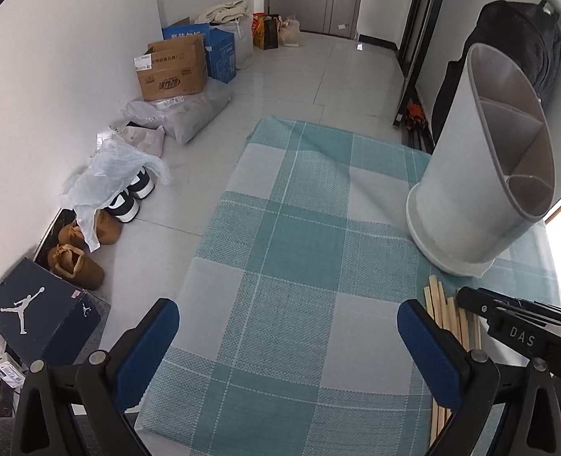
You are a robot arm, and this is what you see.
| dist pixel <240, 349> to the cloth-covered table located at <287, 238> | 9.6 cm |
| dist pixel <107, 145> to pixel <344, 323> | 83.1 cm |
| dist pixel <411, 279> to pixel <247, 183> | 17.2 cm |
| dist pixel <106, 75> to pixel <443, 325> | 110.9 cm |
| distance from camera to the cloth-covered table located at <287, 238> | 20.9 cm |
